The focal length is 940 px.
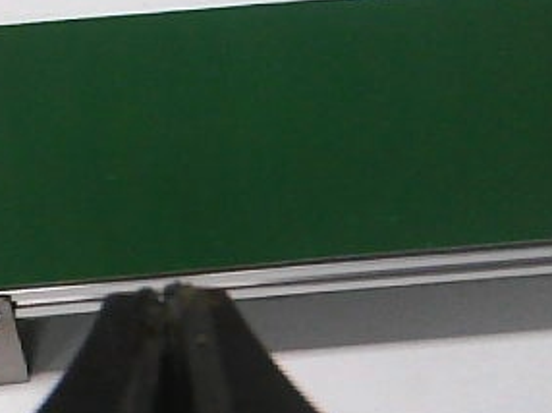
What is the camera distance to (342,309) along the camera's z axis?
44.4cm

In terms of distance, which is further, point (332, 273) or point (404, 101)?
point (404, 101)

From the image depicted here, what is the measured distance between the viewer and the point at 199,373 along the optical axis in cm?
9.6

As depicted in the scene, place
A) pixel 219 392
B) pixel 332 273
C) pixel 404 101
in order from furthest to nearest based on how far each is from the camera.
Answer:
pixel 404 101
pixel 332 273
pixel 219 392

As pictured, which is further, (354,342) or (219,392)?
(354,342)

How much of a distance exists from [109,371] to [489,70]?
37.6 cm

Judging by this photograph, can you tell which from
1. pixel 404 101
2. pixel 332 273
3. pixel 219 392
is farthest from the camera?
pixel 404 101

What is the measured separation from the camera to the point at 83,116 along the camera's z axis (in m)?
0.412

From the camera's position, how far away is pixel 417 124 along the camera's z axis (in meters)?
0.422

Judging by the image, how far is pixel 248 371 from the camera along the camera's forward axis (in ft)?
0.314

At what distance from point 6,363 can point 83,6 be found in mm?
242

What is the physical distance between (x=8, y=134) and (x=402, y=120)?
0.173 meters

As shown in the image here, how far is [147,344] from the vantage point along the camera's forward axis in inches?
4.02

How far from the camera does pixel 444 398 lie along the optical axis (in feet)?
1.387

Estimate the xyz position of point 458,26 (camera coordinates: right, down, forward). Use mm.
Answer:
(86, -86, 461)

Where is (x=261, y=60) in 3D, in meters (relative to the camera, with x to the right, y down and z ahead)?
(-0.006, -0.068, 0.439)

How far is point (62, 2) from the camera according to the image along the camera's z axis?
55.1 cm

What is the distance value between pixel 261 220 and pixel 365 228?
4.1cm

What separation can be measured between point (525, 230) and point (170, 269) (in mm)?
141

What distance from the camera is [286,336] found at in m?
0.434

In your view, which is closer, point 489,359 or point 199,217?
point 199,217

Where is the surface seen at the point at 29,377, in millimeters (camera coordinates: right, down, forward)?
(-107, 75, 411)

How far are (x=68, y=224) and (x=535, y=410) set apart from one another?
21.1 cm
